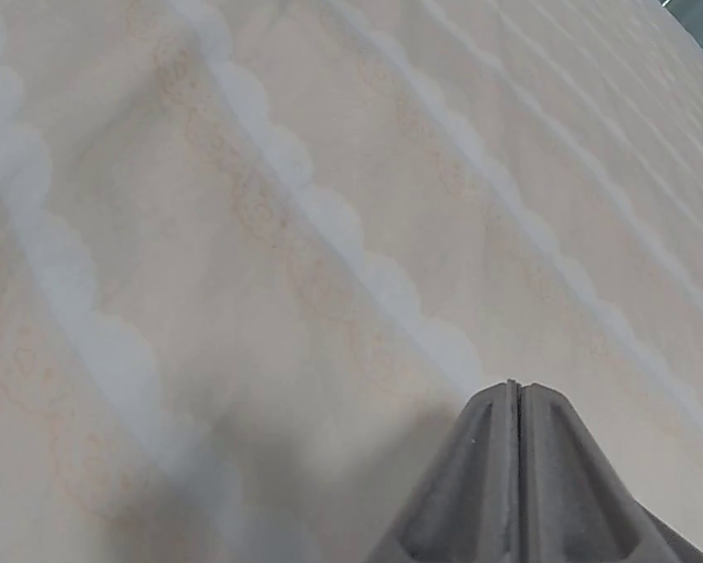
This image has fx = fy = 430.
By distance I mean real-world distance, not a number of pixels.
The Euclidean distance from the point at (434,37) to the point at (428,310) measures 16.2 cm.
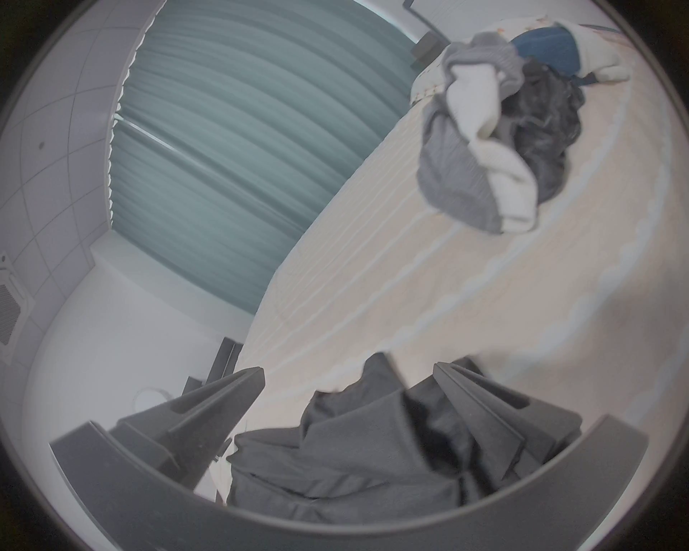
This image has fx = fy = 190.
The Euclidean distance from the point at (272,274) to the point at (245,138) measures 135.0 cm.
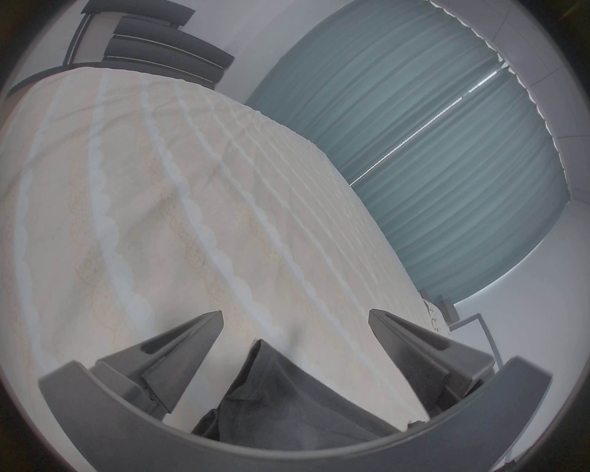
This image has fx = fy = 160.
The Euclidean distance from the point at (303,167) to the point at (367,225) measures 42.7 cm.
